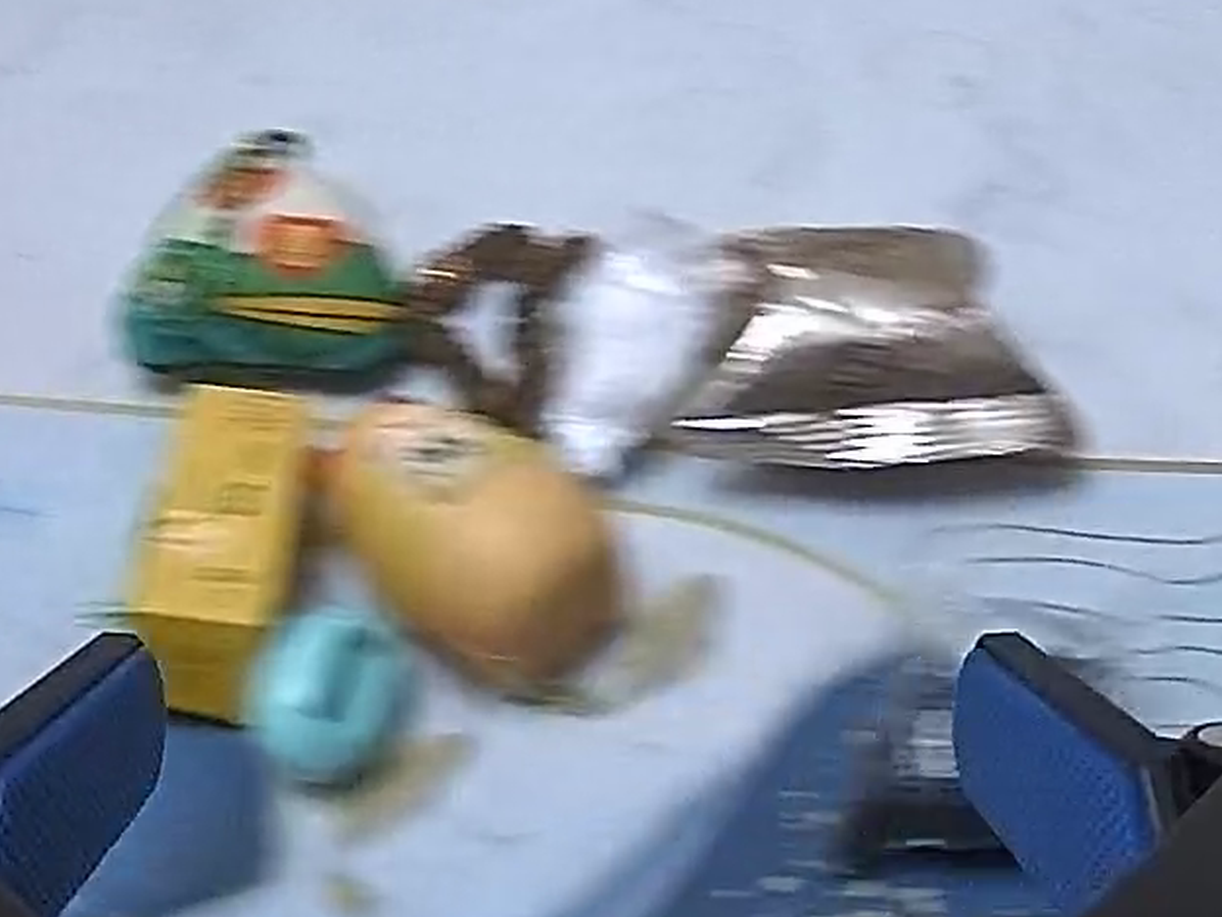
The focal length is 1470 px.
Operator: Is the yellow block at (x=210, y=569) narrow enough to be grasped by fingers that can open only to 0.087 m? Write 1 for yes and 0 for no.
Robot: 1
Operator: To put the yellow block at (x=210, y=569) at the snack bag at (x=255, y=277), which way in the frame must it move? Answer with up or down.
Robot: up
